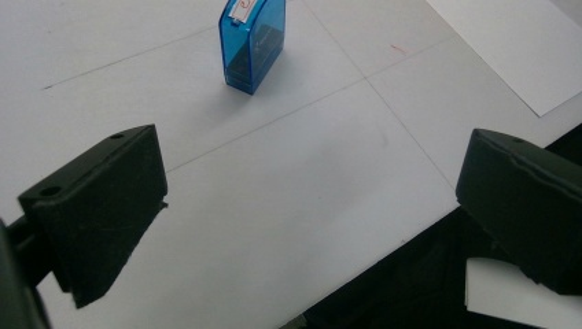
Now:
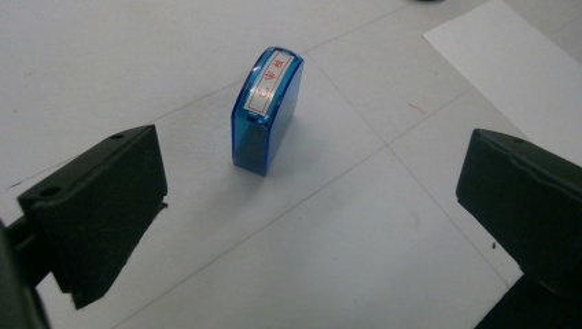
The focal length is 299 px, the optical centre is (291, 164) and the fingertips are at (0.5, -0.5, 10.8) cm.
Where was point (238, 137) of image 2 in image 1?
[226, 49]
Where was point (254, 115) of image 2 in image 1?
[237, 22]
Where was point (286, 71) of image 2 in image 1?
out of view
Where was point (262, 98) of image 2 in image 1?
[244, 8]
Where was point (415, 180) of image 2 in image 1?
[388, 108]
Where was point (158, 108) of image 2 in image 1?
[166, 37]
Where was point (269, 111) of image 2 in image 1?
[250, 19]
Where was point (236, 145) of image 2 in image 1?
[227, 62]
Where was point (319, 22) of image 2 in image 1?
out of view
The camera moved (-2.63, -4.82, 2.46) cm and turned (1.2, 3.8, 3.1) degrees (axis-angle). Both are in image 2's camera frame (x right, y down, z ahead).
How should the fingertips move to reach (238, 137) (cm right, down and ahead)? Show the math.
In image 1: (226, 49)
Lens distortion: small
Without the rotation = (226, 49) rotated by (-1.2, -3.8, -3.1) degrees = (199, 58)
Shift in y = 58 - 137 = -79 px
Pixels from centre = 58 - 164 = -106 px
Depth = (focal length * move down - pixels from centre * move ahead) / shift = (299 * (-4.82) - (-106) * 2.46) / (-79) = (-1441.18 - (-260.76)) / (-79) = -1180.42 / (-79) = 14.9 cm
Right of the camera = (x - centre x) * depth / focal length = (238 - 291) * 14.9 / 299 = -2.6 cm
Down from the camera = (y - centre y) * depth / focal length = (137 - 164) * 14.9 / 299 = -1.3 cm
Offset = (right, down, depth) - fingertips = (-2.6, -1.3, 14.9) - (0.5, -0.5, 10.8) = (-3.1, -0.8, 4.1) cm
Between the fingers? no
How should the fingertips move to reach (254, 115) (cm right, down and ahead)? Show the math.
In image 1: (237, 22)
Lens distortion: small
Without the rotation = (237, 22) rotated by (-1.2, -3.8, -3.1) degrees = (209, 31)
Shift in y = 31 - 115 = -84 px
Pixels from centre = 31 - 164 = -133 px
Depth = (focal length * move down - pixels from centre * move ahead) / shift = (299 * (-4.82) - (-133) * 2.46) / (-84) = (-1441.18 - (-327.18)) / (-84) = -1114 / (-84) = 13.3 cm
Right of the camera = (x - centre x) * depth / focal length = (254 - 291) * 13.3 / 299 = -1.6 cm
Down from the camera = (y - centre y) * depth / focal length = (115 - 164) * 13.3 / 299 = -2.2 cm
Offset = (right, down, depth) - fingertips = (-1.6, -2.2, 13.3) - (0.5, -0.5, 10.8) = (-2.1, -1.7, 2.5) cm
Between the fingers? no
